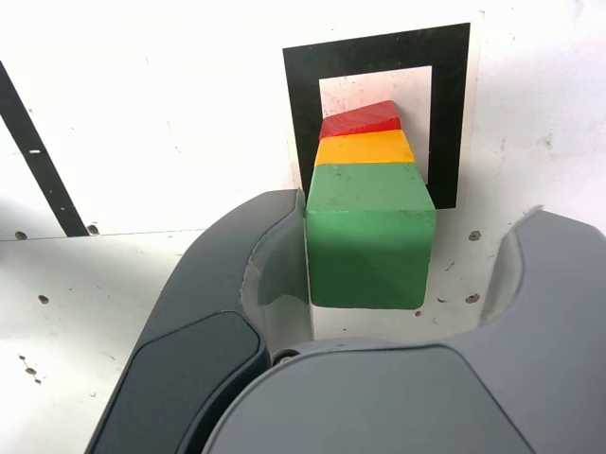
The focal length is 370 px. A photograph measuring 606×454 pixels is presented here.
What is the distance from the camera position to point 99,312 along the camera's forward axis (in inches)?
12.80

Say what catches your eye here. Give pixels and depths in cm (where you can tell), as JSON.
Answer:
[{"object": "yellow cube", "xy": [364, 150], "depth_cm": 15.5}, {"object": "green cube", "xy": [369, 237]}]

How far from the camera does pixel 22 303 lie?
0.330 m

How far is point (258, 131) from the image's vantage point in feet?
0.744

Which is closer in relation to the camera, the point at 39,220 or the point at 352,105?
the point at 352,105

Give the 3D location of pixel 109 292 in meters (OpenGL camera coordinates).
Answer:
(-0.162, -0.055, -0.311)

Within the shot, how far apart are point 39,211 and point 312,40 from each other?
0.771ft

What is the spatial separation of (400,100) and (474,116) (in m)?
0.044

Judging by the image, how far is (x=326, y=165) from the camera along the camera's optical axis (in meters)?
0.145

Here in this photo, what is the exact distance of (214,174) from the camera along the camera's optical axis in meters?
0.244

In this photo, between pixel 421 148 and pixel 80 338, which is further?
pixel 80 338

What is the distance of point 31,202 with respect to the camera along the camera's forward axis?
10.71 inches

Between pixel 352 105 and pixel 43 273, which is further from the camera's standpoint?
pixel 43 273

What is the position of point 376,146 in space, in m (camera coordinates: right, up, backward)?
(0.033, 0.035, -0.159)

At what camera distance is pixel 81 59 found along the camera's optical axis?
0.215 metres

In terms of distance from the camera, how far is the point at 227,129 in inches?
8.97

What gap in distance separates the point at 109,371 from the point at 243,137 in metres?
0.290

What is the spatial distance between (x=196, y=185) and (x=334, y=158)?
13.1 cm
